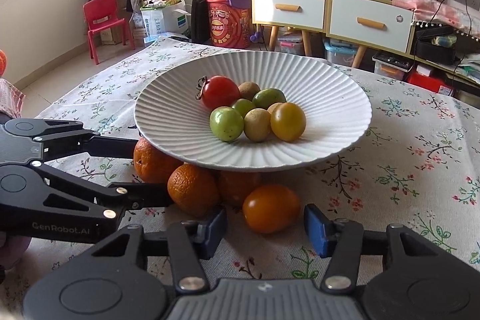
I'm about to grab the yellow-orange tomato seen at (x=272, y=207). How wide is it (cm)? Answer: 3.5
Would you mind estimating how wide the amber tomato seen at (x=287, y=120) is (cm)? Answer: 2.9
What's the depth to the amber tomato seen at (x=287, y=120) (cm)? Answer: 18.7
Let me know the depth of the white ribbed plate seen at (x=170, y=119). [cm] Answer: 20.3
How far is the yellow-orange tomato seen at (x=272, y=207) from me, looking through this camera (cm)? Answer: 14.3
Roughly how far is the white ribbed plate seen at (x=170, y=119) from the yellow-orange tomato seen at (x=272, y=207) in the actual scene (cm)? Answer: 12.2
